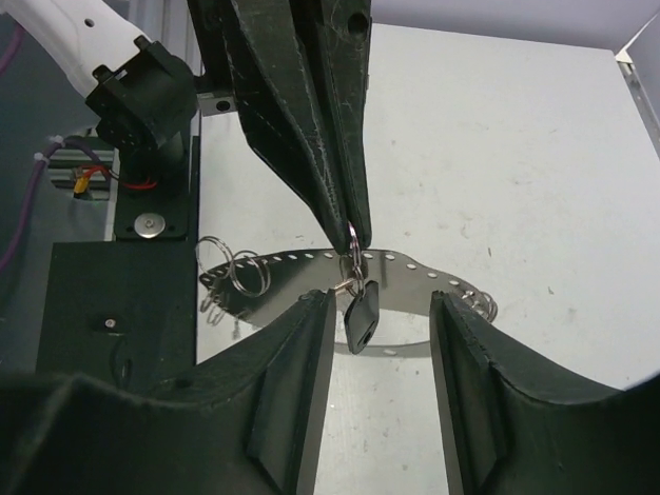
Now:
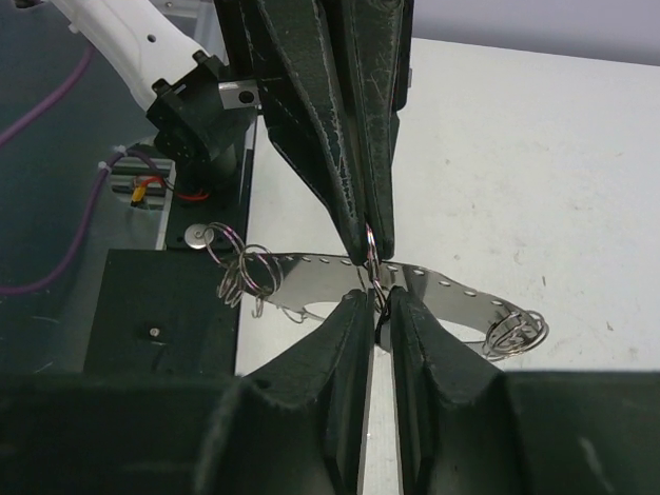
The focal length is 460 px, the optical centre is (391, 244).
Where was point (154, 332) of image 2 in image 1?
[110, 323]
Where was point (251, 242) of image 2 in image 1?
[205, 233]
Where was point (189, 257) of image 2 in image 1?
[140, 247]
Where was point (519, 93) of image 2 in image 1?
[459, 74]
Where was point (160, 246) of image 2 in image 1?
[109, 238]
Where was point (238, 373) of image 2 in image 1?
[198, 361]
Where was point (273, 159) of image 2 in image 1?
[222, 146]
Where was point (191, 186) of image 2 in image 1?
[137, 175]
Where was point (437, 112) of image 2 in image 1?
[381, 94]
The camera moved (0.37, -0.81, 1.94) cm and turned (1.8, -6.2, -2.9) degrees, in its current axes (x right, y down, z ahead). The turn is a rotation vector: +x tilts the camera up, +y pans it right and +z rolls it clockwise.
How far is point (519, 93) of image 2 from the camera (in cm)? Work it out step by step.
Same point in image 1: (459, 74)
Lens distortion: small
Without the rotation = (459, 74) rotated by (-1.8, 6.2, 2.9) degrees = (518, 91)
Shift in y = 91 − 93 = -2 px, too small to triangulate
Depth by eye ≈ 68.2 cm
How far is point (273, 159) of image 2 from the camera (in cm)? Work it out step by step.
Same point in image 1: (222, 146)
Lens distortion: small
Without the rotation = (222, 146) rotated by (-1.8, 6.2, 2.9) degrees = (282, 157)
Shift in x = 282 − 273 = 9 px, too small to triangulate
Depth by eye ≈ 55.2 cm
